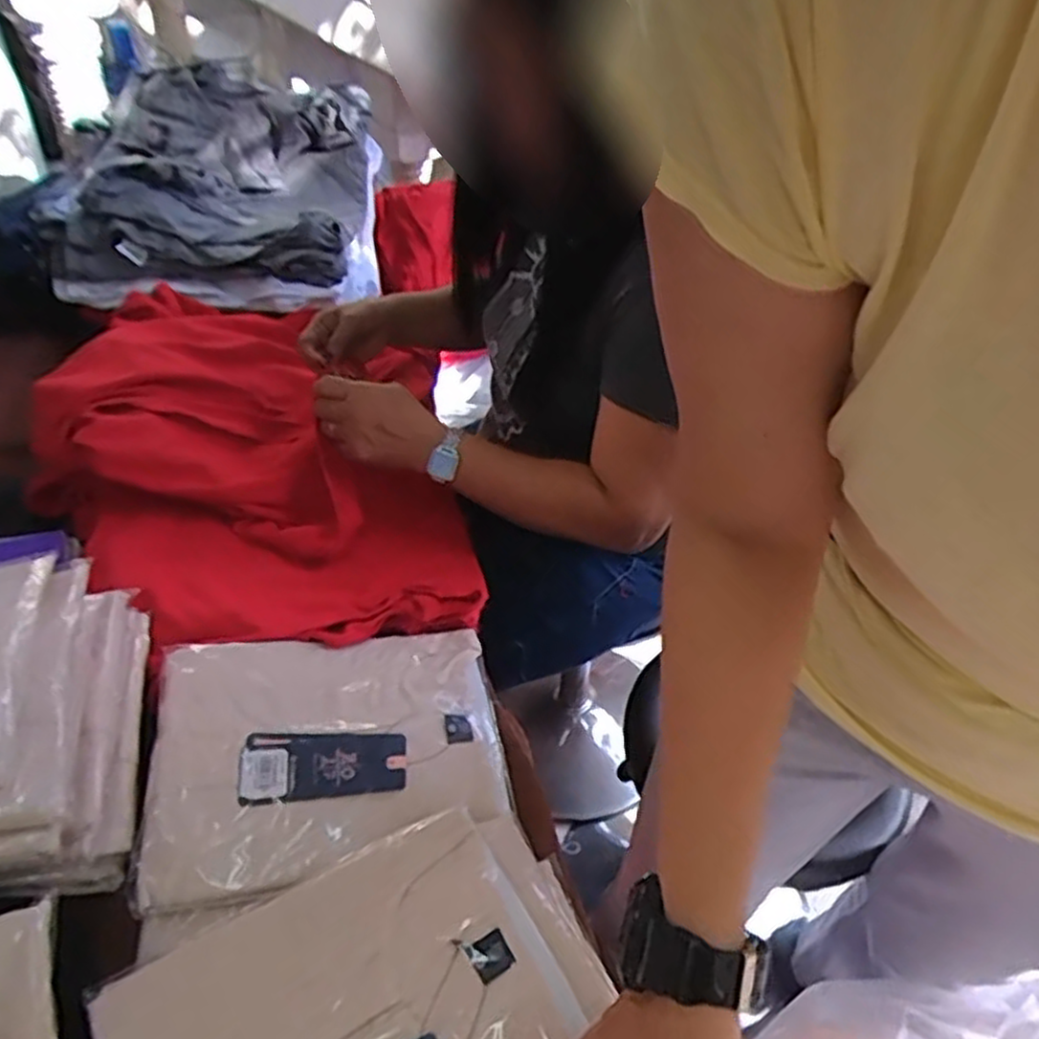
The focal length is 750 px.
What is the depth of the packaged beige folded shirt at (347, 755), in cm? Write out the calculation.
Edge pixels: (145, 788), (510, 786)
Physical size ~ 28.6 cm
Apparent size = sqrt((510 - 145)**2 + (788 - 786)**2) = 365 px
Depth = focal length * physical size / apparent size = 750 * 28.6 / 365 = 58.8 cm
